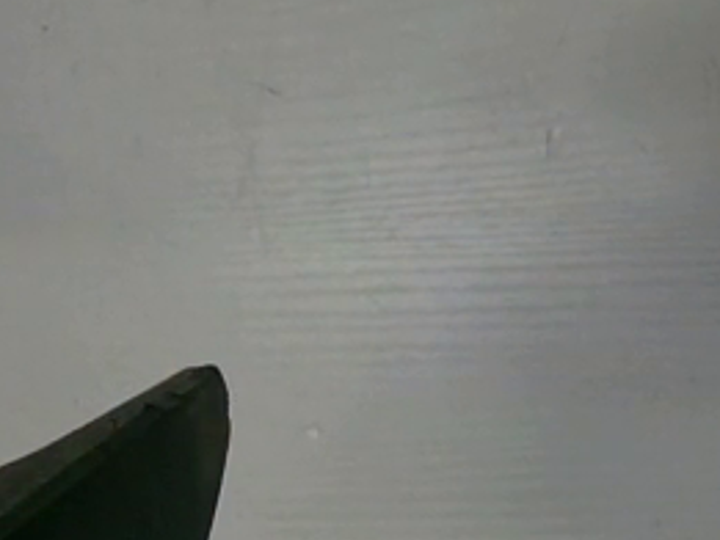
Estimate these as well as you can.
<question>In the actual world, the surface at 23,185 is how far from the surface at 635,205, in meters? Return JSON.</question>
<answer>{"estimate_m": 0.151}</answer>
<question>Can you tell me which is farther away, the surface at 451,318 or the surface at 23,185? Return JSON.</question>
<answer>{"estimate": "surface at 23,185"}</answer>
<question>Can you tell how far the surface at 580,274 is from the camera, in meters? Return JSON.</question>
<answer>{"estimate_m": 0.211}</answer>
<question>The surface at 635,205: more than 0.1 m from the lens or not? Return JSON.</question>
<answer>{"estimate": true}</answer>
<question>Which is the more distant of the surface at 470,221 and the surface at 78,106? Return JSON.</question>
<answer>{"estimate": "surface at 78,106"}</answer>
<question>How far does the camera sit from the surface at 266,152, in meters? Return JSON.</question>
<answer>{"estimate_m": 0.238}</answer>
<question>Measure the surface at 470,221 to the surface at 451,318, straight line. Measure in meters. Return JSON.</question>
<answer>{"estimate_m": 0.022}</answer>
